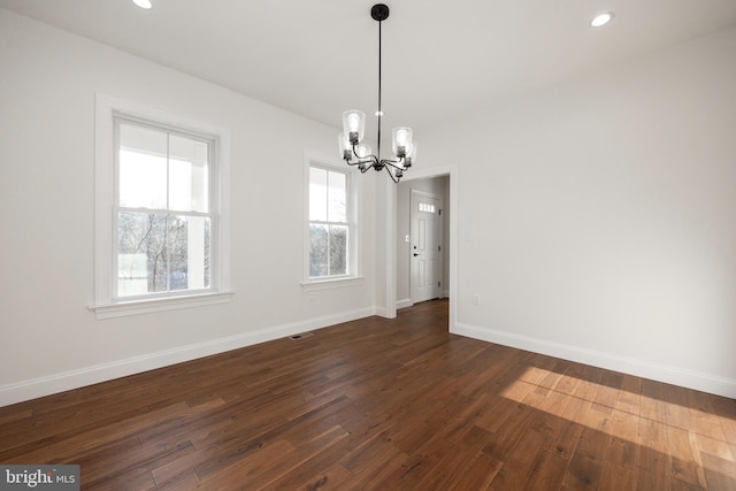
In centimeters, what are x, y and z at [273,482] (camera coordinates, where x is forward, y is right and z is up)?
(155, -48, -119)

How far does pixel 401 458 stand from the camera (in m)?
1.72

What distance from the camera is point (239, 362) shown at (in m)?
3.09

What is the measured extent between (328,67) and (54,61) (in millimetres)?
2199

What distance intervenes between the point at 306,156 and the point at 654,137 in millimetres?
3673

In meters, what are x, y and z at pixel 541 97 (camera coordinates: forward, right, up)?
(3.39, 1.90, 1.63)

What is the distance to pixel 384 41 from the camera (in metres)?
2.61

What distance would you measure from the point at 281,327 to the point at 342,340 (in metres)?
0.80

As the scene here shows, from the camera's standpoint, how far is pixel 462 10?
2.25 metres

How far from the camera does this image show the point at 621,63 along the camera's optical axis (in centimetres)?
290

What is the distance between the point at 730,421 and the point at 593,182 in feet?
6.80

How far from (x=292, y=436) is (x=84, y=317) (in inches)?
83.0

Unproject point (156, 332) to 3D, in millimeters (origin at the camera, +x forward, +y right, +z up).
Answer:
(2947, -2019, -836)

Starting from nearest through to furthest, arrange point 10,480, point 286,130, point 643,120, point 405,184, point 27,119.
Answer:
point 10,480
point 27,119
point 643,120
point 286,130
point 405,184

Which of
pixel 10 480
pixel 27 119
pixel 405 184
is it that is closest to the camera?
pixel 10 480

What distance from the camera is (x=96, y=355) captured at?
8.63 feet

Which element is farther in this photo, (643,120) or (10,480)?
(643,120)

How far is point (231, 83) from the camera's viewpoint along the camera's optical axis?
330cm

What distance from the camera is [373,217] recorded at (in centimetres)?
504

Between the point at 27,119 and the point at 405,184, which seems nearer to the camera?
the point at 27,119

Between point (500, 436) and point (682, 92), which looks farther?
point (682, 92)

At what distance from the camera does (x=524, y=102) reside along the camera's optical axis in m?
3.51

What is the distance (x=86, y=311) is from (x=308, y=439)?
7.29ft
